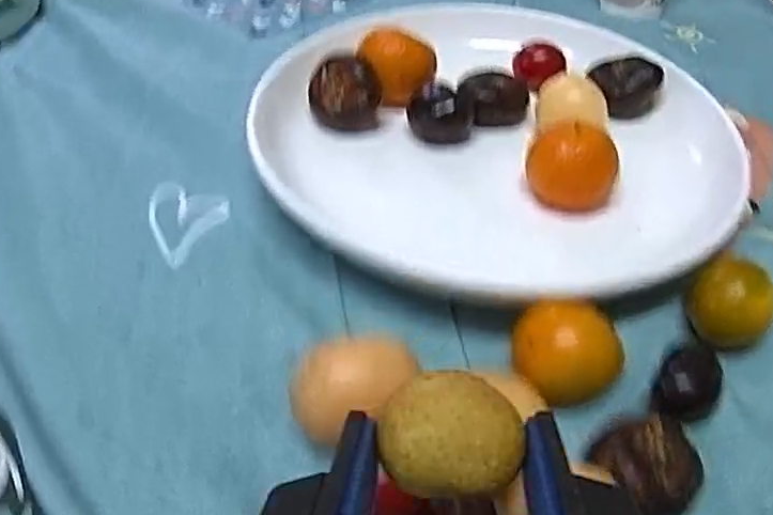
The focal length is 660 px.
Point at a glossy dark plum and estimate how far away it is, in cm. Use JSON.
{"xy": [342, 92], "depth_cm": 33.0}
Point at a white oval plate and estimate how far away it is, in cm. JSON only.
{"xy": [449, 222], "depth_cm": 30.3}
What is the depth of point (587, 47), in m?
0.40
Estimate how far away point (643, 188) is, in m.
0.33
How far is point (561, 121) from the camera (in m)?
0.34
